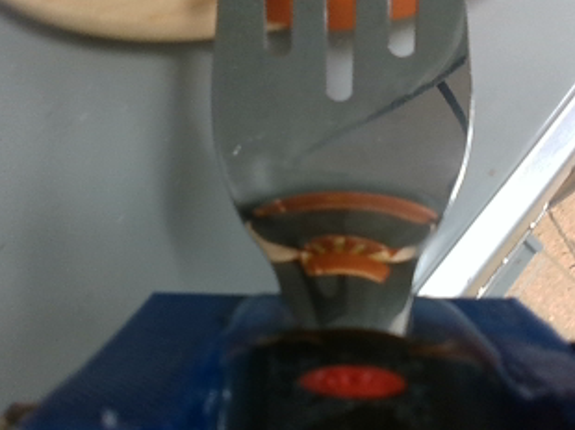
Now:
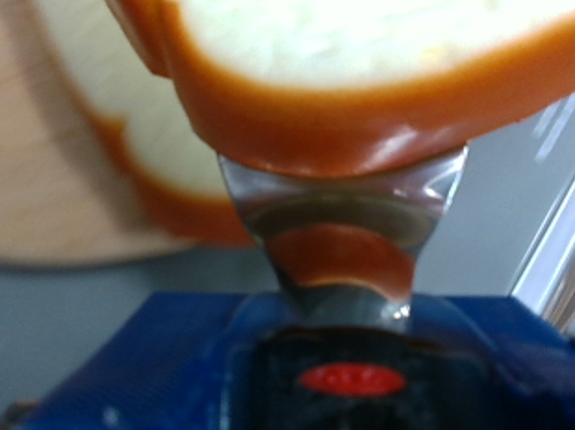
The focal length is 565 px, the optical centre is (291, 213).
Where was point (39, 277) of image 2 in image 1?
[118, 55]
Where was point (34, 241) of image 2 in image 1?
[117, 14]
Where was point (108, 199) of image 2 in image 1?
out of view
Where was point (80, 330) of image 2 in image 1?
[158, 108]
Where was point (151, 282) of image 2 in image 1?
[222, 69]
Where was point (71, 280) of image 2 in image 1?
[148, 61]
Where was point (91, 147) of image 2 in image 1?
out of view
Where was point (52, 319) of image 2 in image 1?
[132, 95]
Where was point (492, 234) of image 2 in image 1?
[558, 49]
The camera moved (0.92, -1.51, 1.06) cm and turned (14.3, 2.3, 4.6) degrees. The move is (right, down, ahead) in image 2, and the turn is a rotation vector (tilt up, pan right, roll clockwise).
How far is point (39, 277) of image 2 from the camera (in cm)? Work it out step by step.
Same point in image 1: (118, 55)
Lens distortion: small
With the camera's turn undone = (118, 55) rotated by (-14.3, -2.3, -4.6) degrees = (93, 214)
Shift in y = 214 - 277 = -63 px
Pixels from centre = 214 - 213 = 1 px
Depth = (focal length * move down - pixels from centre * move ahead) / shift = (565 * (-1.51) - 1 * 1.06) / (-63) = (-853.15 - 1.06) / (-63) = -854.21 / (-63) = 13.6 cm
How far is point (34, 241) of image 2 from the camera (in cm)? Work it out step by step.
Same point in image 1: (117, 14)
Lens distortion: small
With the camera's turn undone = (117, 14) rotated by (-14.3, -2.3, -4.6) degrees = (92, 175)
Shift in y = 175 - 241 = -66 px
Pixels from centre = 175 - 213 = -38 px
Depth = (focal length * move down - pixels from centre * move ahead) / shift = (565 * (-1.51) - (-38) * 1.06) / (-66) = (-853.15 - (-40.28)) / (-66) = -812.87 / (-66) = 12.3 cm
